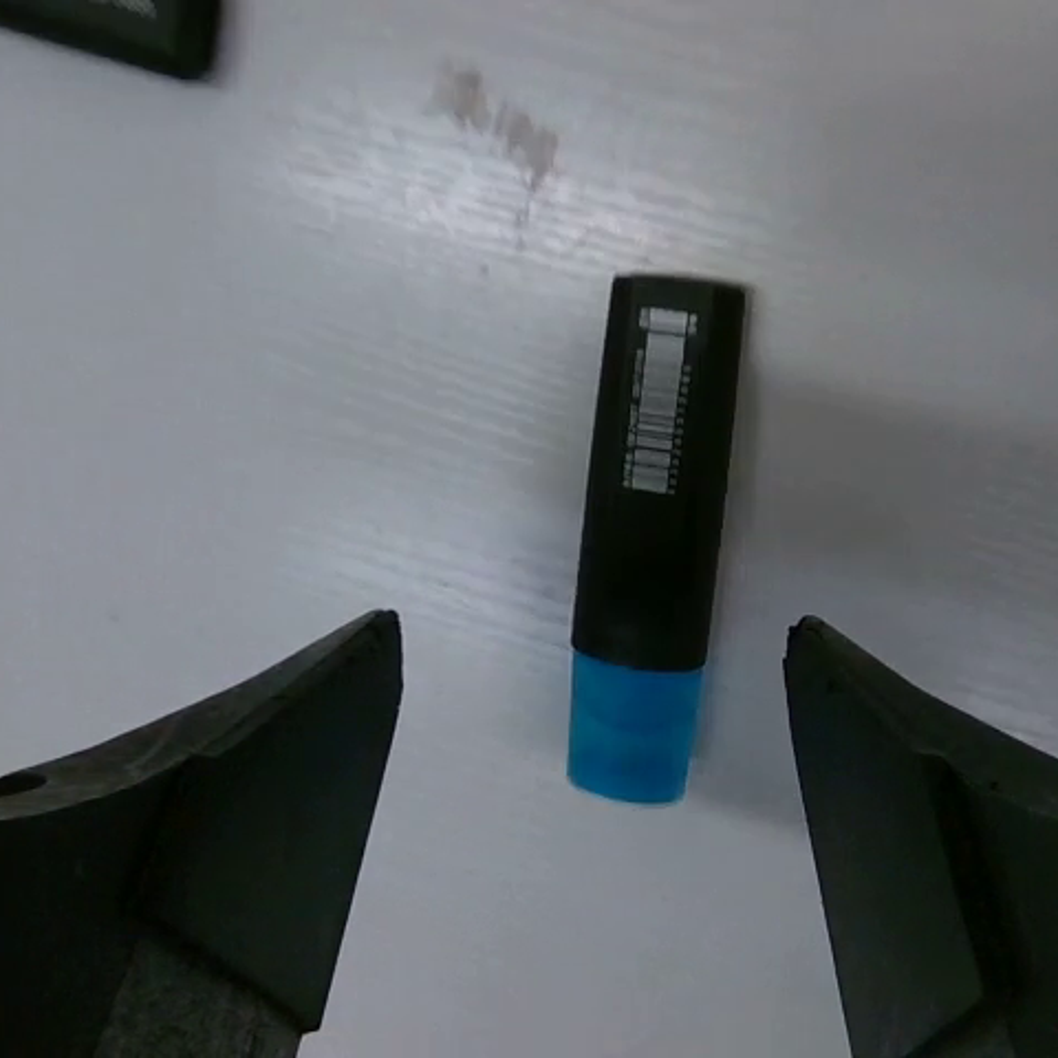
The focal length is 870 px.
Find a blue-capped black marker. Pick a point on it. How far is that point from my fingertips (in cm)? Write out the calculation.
Where the fingertips would meet: at (589, 634), depth ≈ 14.9 cm
Blue-capped black marker: at (660, 461), depth ≈ 16.1 cm
Forward = object depth − fingertip depth = 16.1 − 14.9 = 1.2 cm
Right of the fingertips ≈ 1.3 cm
Down from the fingertips ≈ -3.0 cm
Straight-line distance = √(forward² + right² + down²) = √(1.2² + 1.3² + (-3.0)²) = 3.5 cm
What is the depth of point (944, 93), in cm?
14.4
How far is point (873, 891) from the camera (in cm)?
9.6
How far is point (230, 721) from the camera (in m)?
0.095
